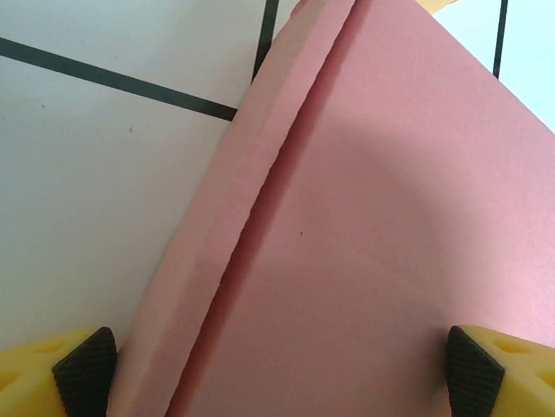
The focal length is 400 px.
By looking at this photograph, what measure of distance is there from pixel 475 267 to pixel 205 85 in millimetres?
86

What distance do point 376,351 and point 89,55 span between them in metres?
0.097

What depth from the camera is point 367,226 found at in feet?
0.278

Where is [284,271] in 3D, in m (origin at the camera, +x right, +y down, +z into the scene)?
(0.001, 0.012, 0.077)

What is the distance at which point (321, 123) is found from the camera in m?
0.079

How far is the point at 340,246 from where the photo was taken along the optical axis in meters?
0.082

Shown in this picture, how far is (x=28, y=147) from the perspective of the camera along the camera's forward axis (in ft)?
0.294

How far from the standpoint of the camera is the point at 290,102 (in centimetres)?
7.7

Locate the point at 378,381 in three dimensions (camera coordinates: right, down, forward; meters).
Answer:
(0.022, 0.038, 0.088)

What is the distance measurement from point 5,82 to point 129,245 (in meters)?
0.047

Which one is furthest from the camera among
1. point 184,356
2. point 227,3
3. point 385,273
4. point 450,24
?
point 450,24

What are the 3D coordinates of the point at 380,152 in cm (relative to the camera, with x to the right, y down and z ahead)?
(2.2, -1.2, 8.6)

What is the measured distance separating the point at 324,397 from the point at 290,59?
7.0cm

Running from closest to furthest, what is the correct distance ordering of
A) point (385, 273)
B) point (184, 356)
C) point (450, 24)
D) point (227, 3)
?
point (184, 356) → point (385, 273) → point (227, 3) → point (450, 24)

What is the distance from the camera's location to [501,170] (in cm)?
10.7

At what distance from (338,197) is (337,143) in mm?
11

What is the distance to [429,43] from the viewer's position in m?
0.091

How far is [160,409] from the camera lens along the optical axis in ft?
0.215

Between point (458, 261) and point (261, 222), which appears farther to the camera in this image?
point (458, 261)

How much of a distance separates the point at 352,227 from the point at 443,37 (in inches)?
2.03

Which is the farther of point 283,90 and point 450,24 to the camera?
point 450,24

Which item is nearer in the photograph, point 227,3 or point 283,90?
point 283,90

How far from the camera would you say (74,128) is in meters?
0.094
